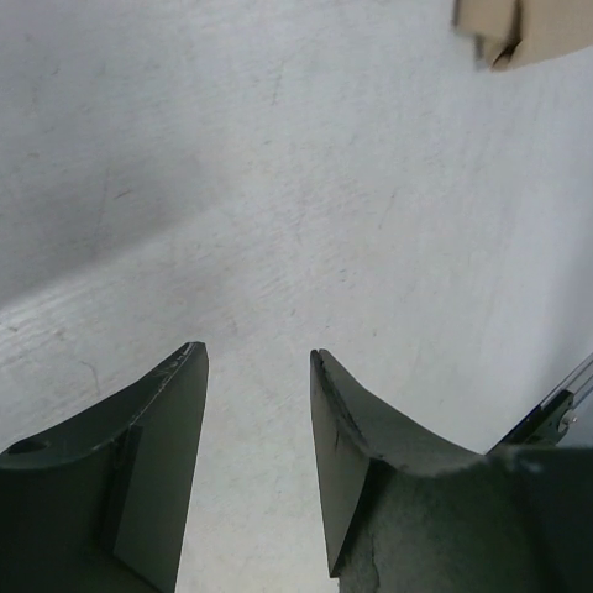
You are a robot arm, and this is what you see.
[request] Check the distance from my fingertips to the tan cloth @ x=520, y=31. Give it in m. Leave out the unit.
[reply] 0.26
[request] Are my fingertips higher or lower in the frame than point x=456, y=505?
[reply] higher
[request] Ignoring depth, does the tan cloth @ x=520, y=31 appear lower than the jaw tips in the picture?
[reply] no
